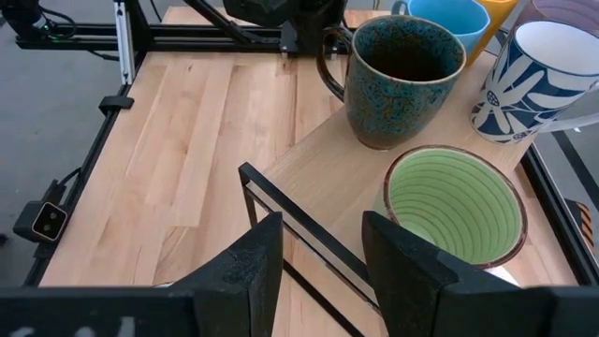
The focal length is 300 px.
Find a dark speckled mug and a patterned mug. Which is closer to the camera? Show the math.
Dark speckled mug: pixel (406, 62), depth ≈ 30.6 cm
Patterned mug: pixel (544, 73), depth ≈ 26.5 cm
Comparison: 26.5 < 30.6
Closer to the camera: patterned mug
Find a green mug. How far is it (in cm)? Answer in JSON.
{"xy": [447, 196], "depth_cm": 22.9}
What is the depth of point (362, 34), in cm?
28.3
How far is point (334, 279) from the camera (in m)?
0.41
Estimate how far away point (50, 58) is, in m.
1.92
